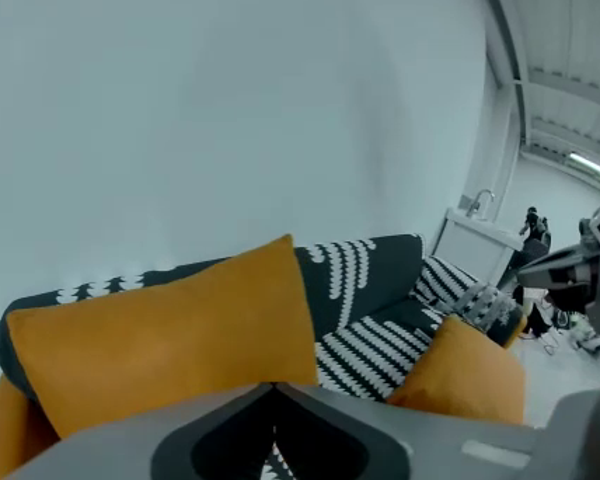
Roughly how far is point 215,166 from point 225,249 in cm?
18.3

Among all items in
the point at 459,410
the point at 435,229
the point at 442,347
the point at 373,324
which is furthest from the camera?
the point at 435,229

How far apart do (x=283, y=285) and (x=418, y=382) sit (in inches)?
14.23

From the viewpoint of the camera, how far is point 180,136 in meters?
0.352

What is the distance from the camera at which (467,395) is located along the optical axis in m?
0.318

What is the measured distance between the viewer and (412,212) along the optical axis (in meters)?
0.972

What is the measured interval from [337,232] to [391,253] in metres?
0.295

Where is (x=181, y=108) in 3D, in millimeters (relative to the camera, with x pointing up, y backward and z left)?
(248, -337, 205)

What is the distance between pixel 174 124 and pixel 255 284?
32.6 cm

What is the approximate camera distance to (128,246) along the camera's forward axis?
0.343 meters

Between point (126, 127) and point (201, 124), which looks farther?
point (201, 124)

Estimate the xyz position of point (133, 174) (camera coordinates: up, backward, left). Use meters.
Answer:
(0.131, -0.321, 0.291)

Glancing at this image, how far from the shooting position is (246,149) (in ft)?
1.437

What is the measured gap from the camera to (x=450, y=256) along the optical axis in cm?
129.9

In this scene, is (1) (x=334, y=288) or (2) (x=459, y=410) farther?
(1) (x=334, y=288)

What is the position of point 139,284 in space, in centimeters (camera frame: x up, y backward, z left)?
(-7.2, -33.5, 30.7)

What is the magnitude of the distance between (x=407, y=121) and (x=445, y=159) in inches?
18.43

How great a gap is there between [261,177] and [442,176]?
1.051 meters

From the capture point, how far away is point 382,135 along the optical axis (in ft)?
2.207

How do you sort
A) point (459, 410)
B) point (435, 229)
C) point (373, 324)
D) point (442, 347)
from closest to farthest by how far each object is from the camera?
point (459, 410), point (442, 347), point (373, 324), point (435, 229)

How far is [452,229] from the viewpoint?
128.7cm

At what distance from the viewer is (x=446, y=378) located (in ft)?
1.194

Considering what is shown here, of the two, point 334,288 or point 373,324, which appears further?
point 373,324
